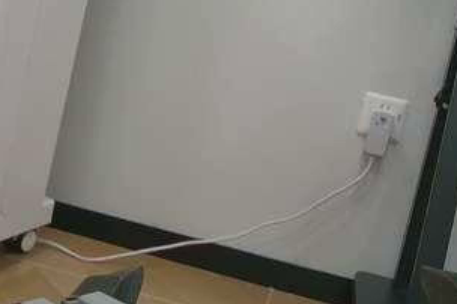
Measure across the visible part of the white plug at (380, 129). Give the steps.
Actual span ≈ 9.1 cm
Opposite edges: (374, 156), (385, 111)
Span in pixels = √((385 − 374)² + (156 − 111)²) = 46 px
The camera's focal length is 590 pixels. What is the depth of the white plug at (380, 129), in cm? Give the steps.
Depth = focal length × actual span / span in pixels = 590 × 9.1 / 46 = 116.7 cm
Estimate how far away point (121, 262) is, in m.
1.13
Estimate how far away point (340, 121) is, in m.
1.19
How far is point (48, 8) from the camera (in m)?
0.89
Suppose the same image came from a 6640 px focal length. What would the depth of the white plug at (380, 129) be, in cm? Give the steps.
Depth = focal length × actual span / span in pixels = 6640 × 9.1 / 46 = 1313.6 cm
